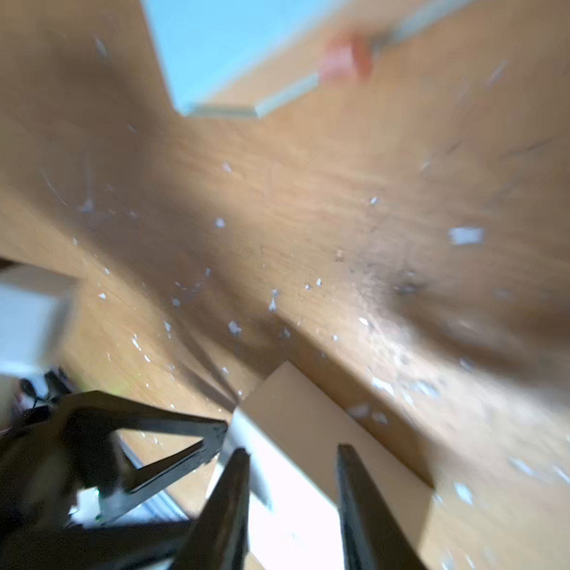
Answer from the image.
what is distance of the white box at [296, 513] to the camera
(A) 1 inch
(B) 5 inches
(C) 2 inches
(B)
